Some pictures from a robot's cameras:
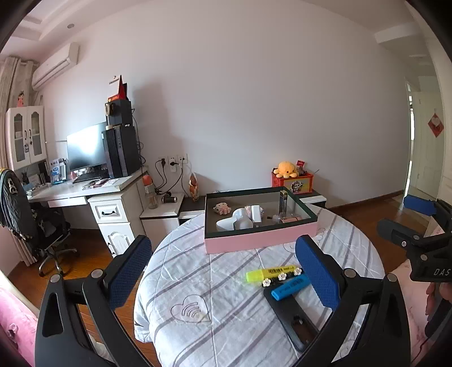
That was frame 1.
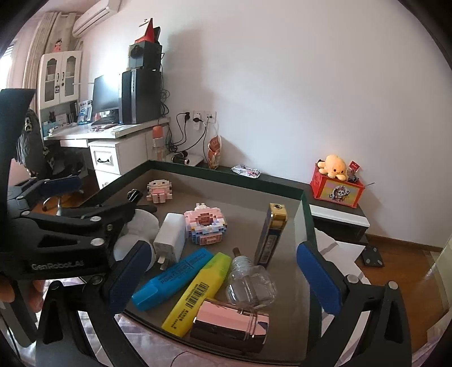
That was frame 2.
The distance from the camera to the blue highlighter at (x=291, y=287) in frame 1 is 0.245 meters.
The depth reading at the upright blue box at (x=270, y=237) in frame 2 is 0.160 meters.
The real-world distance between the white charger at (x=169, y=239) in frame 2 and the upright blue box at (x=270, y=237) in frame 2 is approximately 0.100 meters.
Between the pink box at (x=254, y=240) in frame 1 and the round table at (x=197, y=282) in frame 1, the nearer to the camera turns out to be the round table.
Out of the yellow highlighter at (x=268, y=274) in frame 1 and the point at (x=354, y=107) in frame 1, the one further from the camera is the point at (x=354, y=107) in frame 1.
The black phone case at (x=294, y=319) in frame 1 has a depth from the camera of 0.187 meters.
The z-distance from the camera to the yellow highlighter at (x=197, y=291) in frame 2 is 0.143 meters.
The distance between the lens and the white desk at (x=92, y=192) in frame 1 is 0.926 meters.
